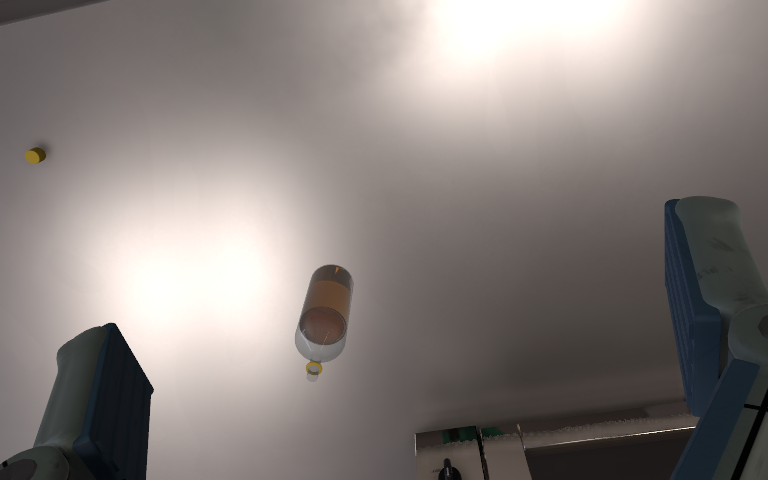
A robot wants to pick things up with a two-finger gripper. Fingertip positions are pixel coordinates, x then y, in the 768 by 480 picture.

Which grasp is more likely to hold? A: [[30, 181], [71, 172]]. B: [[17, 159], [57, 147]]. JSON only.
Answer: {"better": "B", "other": "misses"}

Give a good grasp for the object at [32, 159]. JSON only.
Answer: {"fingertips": [[27, 140], [48, 168]]}

